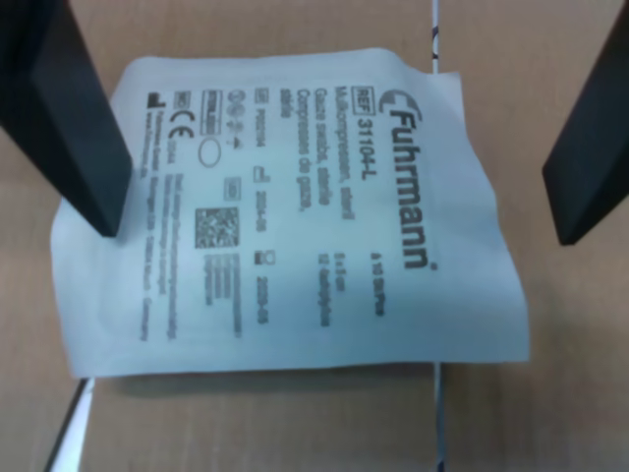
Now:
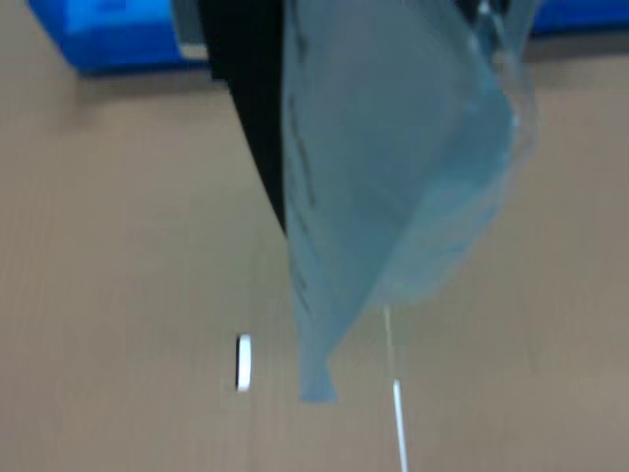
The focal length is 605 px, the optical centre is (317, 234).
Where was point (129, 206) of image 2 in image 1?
out of view
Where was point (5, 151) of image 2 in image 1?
out of view
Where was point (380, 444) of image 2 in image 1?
out of view
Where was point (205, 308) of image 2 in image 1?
out of view
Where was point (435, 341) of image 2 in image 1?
out of view
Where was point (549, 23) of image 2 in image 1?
out of view
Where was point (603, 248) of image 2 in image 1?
out of view
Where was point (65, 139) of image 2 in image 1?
out of view
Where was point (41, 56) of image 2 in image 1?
out of view
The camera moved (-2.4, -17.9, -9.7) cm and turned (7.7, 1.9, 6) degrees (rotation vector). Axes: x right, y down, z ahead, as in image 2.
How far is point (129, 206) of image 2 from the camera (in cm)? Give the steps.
Match in image 1: out of view, so can't triangulate
Depth ≈ 38.0 cm
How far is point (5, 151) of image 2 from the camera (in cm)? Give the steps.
Match in image 1: out of view, so can't triangulate
Depth ≈ 40.8 cm
